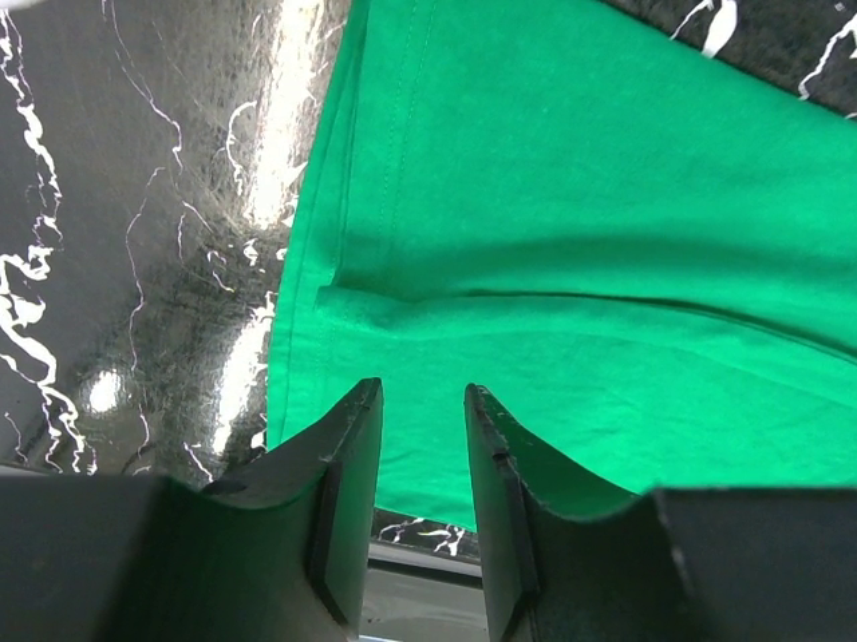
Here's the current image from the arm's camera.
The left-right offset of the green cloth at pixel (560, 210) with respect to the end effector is 5.5 centimetres right.
